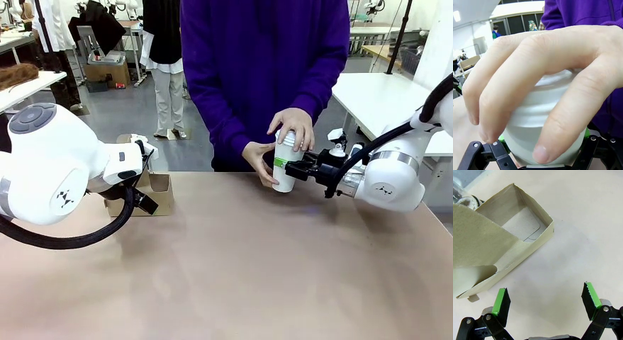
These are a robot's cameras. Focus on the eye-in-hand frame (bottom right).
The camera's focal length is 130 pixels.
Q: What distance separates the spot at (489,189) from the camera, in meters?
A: Roughly 0.276 meters
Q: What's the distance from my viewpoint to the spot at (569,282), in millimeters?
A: Roughly 232 millimeters
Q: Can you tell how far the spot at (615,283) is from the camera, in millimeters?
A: Roughly 218 millimeters
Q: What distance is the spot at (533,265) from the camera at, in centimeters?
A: Roughly 24.5 centimeters
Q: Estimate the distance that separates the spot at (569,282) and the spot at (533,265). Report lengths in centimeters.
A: Roughly 7.5 centimeters
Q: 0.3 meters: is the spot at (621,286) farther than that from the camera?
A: Nope
